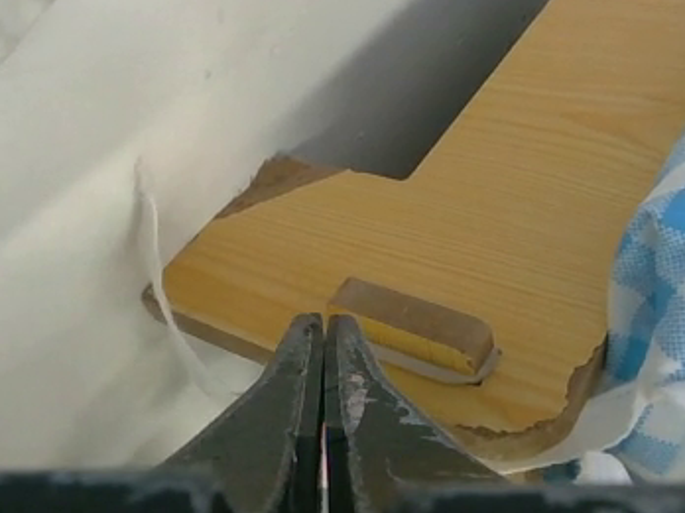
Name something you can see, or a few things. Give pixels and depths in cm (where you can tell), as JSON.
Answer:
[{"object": "thin white tie", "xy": [150, 234]}, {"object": "wooden rail", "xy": [579, 156], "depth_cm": 20.9}]

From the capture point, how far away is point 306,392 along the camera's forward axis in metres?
0.105

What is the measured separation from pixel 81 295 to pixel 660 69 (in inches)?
6.94

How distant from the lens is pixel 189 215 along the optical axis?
0.665 ft

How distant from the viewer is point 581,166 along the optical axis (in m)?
0.206

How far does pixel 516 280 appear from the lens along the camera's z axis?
0.596 ft

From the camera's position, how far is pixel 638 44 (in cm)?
24.0

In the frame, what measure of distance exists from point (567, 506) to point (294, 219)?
0.174 meters

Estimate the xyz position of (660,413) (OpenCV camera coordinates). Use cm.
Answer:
(6.1, 3.0, 14.9)

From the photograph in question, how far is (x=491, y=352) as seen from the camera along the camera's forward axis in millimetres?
166

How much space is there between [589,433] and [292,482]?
0.330 feet

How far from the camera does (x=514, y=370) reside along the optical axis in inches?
6.46

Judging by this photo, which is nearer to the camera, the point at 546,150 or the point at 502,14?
the point at 546,150

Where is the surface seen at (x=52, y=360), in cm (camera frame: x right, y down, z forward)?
(-6.7, 2.4, 17.7)

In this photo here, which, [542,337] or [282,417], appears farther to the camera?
[542,337]

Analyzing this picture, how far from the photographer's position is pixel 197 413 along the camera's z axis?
226 millimetres

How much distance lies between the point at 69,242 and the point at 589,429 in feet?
0.391

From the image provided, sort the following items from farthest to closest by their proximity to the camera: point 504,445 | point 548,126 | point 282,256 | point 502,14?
point 502,14
point 548,126
point 282,256
point 504,445
